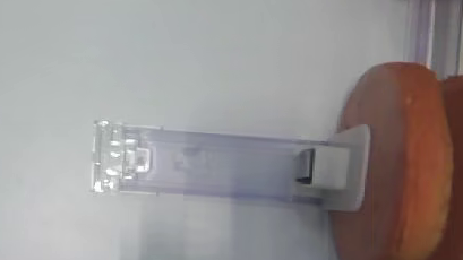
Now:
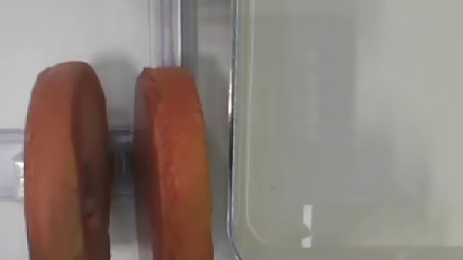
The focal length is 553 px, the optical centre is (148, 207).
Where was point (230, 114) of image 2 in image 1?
out of view
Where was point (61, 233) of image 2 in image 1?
[445, 182]
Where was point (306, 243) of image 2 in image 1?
out of view
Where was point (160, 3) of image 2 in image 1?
[420, 45]
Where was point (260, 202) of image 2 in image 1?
out of view
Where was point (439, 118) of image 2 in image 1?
out of view
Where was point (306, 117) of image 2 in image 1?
out of view
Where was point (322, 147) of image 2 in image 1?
out of view
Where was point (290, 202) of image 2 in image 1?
out of view
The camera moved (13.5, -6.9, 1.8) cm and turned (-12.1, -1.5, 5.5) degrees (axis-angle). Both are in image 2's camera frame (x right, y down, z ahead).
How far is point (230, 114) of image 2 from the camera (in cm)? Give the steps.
Match in image 1: out of view, so can't triangulate
Estimated depth ≈ 25.7 cm
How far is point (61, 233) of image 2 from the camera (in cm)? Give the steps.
Match in image 1: (445, 182)
Lens distortion: small
Corrected for the turn = (445, 182) rotated by (12.1, 1.5, -5.5) degrees = (466, 30)
Shift in x = 466 - 61 = 405 px
Pixels from centre = 466 - 148 = 318 px
Depth = (focal length · move right - pixels from centre · move ahead) / shift = (553 · 13.5 - 318 · 1.8) / 405 = (7465.5 - 572.4) / 405 = 6893.1 / 405 = 17.0 cm
